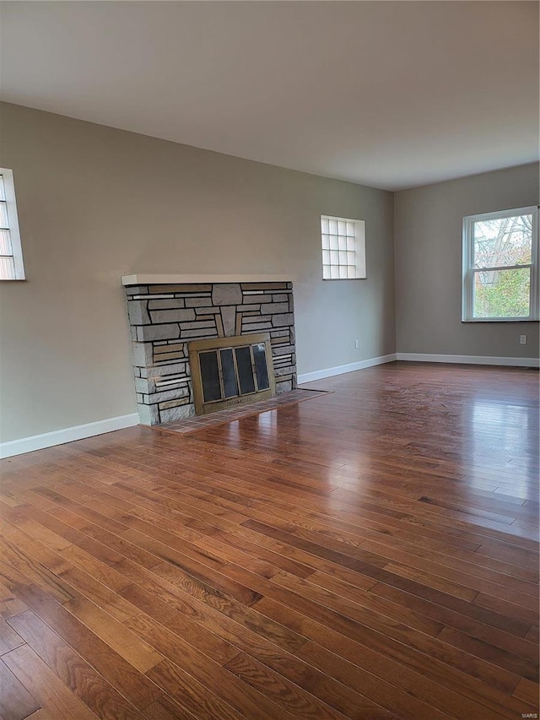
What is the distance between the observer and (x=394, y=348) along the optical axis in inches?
314

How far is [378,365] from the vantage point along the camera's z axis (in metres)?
7.49

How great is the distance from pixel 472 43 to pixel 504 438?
104 inches

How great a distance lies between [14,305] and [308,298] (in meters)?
3.64

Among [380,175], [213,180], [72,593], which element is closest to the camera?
[72,593]

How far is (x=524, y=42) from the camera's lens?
2986 millimetres

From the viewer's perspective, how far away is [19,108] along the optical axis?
3.62m

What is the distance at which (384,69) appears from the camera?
325 cm

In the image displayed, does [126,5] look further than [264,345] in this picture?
No

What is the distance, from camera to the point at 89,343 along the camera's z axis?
411cm

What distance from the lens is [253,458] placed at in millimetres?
3338

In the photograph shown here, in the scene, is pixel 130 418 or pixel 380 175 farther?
pixel 380 175

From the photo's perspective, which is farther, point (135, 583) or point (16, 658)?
point (135, 583)

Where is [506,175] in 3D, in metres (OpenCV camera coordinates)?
(3.21, -2.50, 6.45)

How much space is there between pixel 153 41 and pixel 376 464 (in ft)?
9.52

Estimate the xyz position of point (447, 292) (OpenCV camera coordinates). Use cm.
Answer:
(272, -103, 727)

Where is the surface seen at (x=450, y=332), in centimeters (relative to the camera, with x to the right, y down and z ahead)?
(278, -42, 731)

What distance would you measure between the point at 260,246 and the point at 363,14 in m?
3.15

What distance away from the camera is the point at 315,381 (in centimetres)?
628

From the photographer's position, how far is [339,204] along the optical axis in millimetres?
6629

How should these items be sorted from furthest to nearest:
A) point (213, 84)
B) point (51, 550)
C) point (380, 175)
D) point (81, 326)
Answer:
point (380, 175)
point (81, 326)
point (213, 84)
point (51, 550)

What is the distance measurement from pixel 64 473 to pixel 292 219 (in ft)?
13.4

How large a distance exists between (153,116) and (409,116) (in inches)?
87.2
